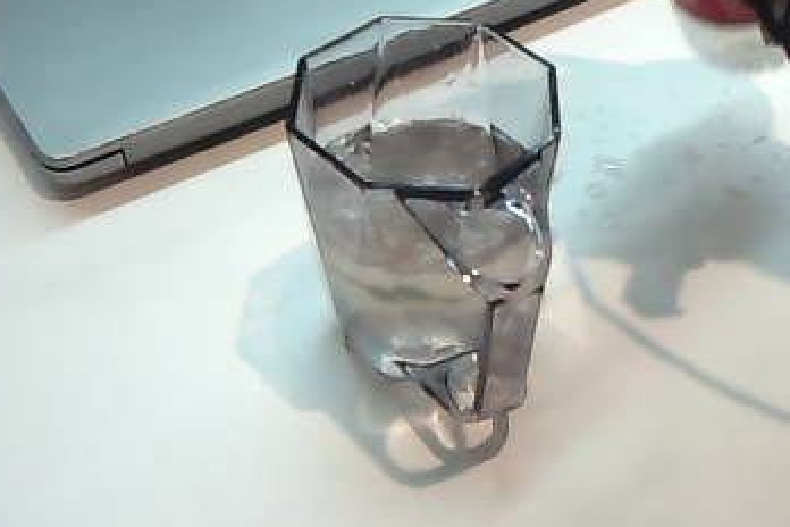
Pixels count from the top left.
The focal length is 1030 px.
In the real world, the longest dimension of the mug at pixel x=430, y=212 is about 126 millimetres.
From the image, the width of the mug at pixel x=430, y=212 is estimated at 71 millimetres.
